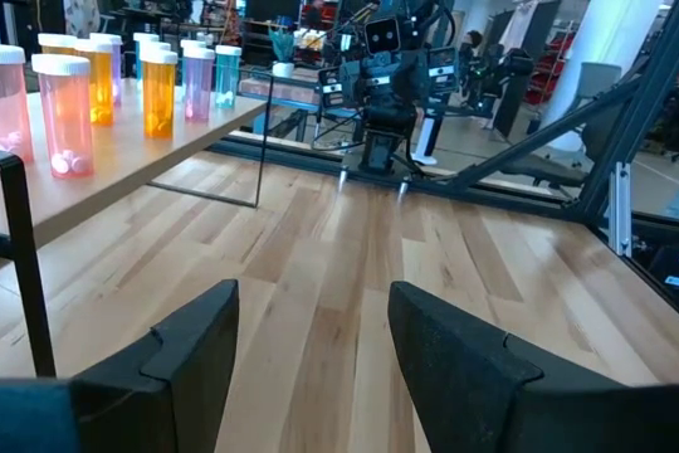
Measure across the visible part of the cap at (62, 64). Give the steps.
Physical size ~ 2.8 cm
Opposite edges: (32, 64), (89, 64)
Size in pixels = 89 - 32 = 57 px
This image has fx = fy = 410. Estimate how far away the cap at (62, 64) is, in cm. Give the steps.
Depth = focal length * physical size / size in pixels = 410 * 2.8 / 57 = 20.1 cm
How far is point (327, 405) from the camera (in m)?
0.29
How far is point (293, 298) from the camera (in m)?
0.40
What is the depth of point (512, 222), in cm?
65.3
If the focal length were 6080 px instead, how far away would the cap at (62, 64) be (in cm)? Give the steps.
Depth = focal length * physical size / size in pixels = 6080 * 2.8 / 57 = 298.7 cm
